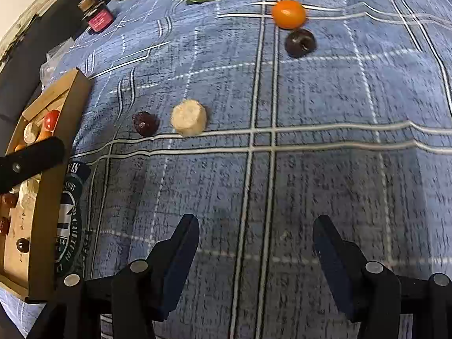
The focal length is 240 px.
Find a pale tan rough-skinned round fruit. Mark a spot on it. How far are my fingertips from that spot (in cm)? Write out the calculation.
Where the fingertips would meet: pixel (256, 222), depth ≈ 12.9 cm
Pale tan rough-skinned round fruit: pixel (189, 114), depth ≈ 17.7 cm
Ahead = object depth − fingertip depth = 17.7 − 12.9 = 4.8 cm
Right of the fingertips ≈ -5.0 cm
Down from the fingertips ≈ -6.8 cm
Distance = √(ahead² + right² + down²) = √(4.8² + (-5.0)² + (-6.8)²) = 9.7 cm
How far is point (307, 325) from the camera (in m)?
0.107
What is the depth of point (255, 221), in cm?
14.4
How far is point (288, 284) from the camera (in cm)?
12.2
